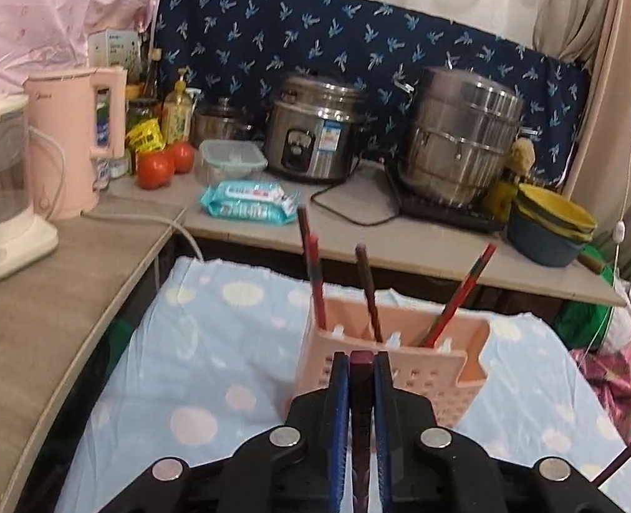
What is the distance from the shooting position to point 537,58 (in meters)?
0.975

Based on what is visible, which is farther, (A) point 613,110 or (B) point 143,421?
(A) point 613,110

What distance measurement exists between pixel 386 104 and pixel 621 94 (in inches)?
31.25

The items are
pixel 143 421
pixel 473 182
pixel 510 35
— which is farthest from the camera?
pixel 510 35

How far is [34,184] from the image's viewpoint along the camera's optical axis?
49.7 cm

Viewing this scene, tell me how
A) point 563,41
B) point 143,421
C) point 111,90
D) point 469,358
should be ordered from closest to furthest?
point 143,421
point 469,358
point 111,90
point 563,41

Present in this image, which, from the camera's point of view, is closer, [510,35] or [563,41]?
[563,41]

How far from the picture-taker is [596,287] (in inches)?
30.46

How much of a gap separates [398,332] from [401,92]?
3.105ft

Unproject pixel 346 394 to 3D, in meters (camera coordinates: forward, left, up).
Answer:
(0.101, -0.008, -0.038)

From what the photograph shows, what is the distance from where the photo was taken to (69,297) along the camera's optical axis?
0.404 metres

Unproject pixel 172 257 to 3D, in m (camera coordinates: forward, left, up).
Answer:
(0.652, 0.256, -0.002)

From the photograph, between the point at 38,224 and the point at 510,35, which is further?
the point at 510,35

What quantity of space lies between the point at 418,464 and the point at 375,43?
3.814ft

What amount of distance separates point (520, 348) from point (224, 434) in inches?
19.06

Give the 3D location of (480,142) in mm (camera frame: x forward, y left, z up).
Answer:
(779, -366, 260)

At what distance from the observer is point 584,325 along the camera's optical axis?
0.884 metres

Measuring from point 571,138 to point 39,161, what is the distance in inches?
55.10

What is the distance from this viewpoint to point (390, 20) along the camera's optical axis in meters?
0.966

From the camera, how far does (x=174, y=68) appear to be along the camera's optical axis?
1.076 m

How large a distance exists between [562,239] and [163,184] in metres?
0.910

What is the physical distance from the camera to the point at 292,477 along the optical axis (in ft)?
0.229

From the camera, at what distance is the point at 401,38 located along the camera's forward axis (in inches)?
39.02
